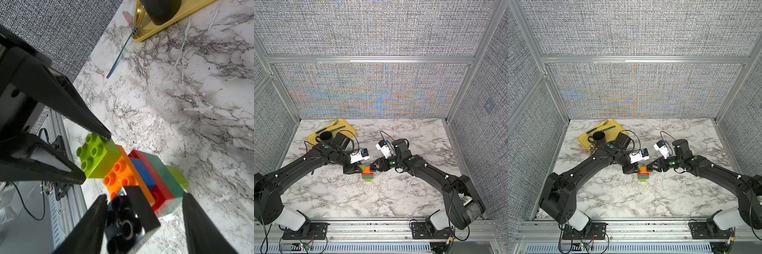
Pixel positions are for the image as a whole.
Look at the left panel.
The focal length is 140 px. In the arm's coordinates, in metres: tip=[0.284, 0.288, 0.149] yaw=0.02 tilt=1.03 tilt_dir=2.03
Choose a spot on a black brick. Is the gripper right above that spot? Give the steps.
Black brick: pixel (132, 219)
Spot straight below the gripper: (144, 204)
Offset right in the picture ≈ -0.003 m
Offset up in the picture ≈ -0.007 m
Picture right, in the arm's axes = (cos(yaw), sin(yaw)) = (cos(0.02), sin(0.02)) = (1.000, 0.020)
Picture up, in the arm's axes = (-sin(yaw), cos(yaw)) = (-0.020, 1.000)
Move = offset right * picture right + offset up * picture up = -0.003 * (1.000, 0.020) + (-0.007) * (-0.020, 1.000) = (-0.003, -0.007) m
Goal = tip + move = (0.284, 0.288) + (-0.003, -0.007) = (0.281, 0.281) m
Distance to move = sqrt((-0.003)^2 + (-0.007)^2) = 0.008 m
Lined up (within 0.02 m)? 0.008 < 0.02, so yes
